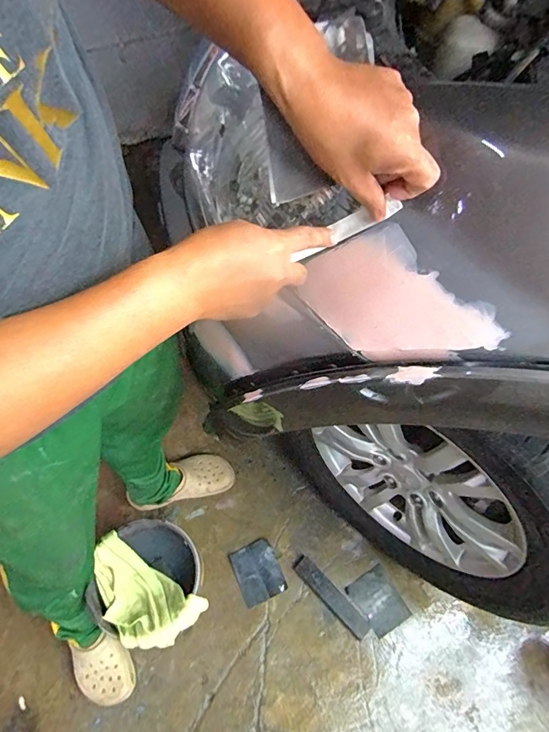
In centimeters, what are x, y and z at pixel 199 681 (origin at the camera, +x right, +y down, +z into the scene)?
(-17.8, 75.0, 101.7)

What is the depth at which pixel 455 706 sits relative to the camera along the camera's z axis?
104.5 centimetres

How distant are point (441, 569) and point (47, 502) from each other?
0.87m

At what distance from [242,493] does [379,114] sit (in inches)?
43.06

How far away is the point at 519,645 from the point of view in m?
1.13

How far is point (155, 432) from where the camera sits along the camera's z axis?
0.83 meters

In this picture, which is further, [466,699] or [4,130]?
[466,699]

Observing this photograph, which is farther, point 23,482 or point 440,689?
point 440,689

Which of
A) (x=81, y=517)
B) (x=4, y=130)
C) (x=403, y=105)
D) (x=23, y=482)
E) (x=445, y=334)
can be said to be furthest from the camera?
(x=81, y=517)

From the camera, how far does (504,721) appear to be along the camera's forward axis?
40.81 inches

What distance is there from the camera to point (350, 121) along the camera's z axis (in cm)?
31.9

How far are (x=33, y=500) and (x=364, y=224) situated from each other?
0.50 m

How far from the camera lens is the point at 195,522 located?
1192mm

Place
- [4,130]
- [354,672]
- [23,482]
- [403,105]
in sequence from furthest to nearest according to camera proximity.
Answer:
[354,672] → [23,482] → [403,105] → [4,130]

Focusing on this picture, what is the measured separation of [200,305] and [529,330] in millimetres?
290

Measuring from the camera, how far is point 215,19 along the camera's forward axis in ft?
1.04

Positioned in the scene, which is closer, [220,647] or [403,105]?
[403,105]

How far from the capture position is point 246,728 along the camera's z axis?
994mm

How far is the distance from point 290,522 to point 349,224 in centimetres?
98.1

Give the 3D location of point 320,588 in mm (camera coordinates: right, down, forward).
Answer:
(121, 585, 1122)

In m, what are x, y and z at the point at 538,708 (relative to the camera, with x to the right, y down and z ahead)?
(0.656, 0.850, 1.061)

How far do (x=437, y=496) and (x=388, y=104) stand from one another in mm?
758

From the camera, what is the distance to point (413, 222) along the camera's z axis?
393 mm
